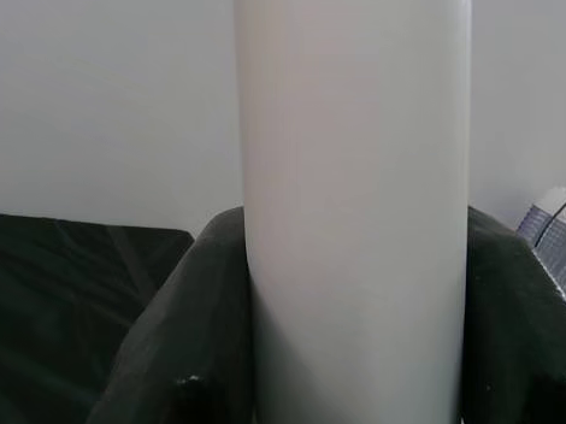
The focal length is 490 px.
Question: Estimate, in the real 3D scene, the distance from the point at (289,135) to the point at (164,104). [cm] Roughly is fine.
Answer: 46cm

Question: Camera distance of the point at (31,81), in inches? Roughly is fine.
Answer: 17in

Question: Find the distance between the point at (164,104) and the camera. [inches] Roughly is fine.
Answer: 20in

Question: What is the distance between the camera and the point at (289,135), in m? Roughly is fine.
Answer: 0.06m

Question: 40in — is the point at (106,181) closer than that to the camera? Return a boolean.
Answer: True

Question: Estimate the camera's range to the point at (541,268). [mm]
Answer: 64mm

